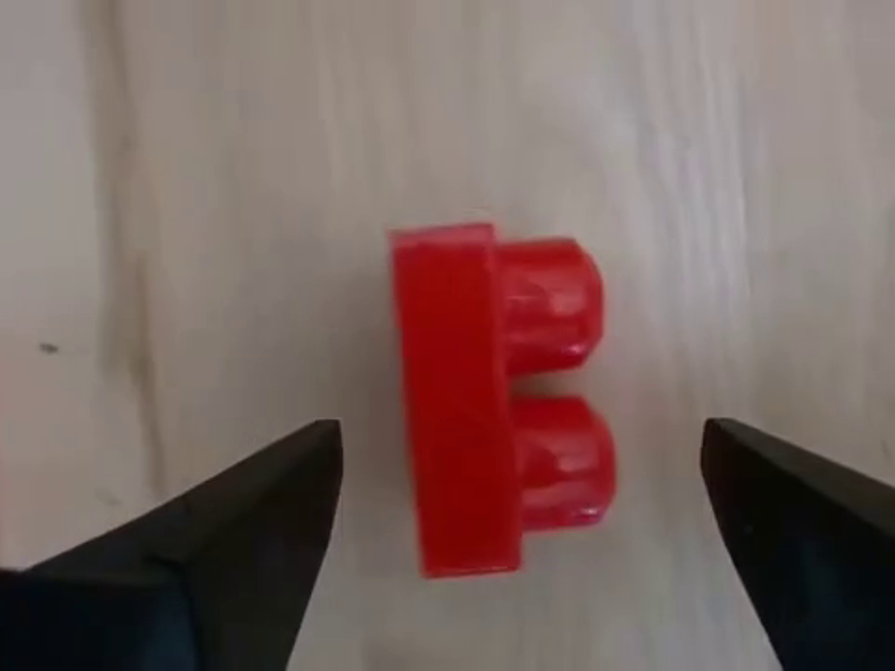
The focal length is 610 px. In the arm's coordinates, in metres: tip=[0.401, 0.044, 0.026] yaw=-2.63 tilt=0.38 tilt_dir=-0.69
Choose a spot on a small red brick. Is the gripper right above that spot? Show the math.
Small red brick: at (498, 397)
Going straight down, the gripper lands at: (527, 441)
Offset right in the image ~ -0.005 m
Offset up in the image ~ 0.008 m
Image right, in the arm's axes = (cos(yaw), sin(yaw)) = (cos(-2.63), sin(-2.63)) = (-0.872, -0.490)
Image up, in the arm's axes = (-sin(yaw), cos(yaw)) = (0.490, -0.872)
Move = offset right * image right + offset up * image up = -0.005 * (-0.872, -0.490) + 0.008 * (0.490, -0.872) = (0.008, -0.005) m
Target = tip + move = (0.401, 0.044) + (0.008, -0.005) = (0.409, 0.039) m
Length of the move = sqrt(0.008**2 + (-0.005)**2) = 0.009 m
Lined up (within 0.02 m)? 0.009 < 0.02, so yes
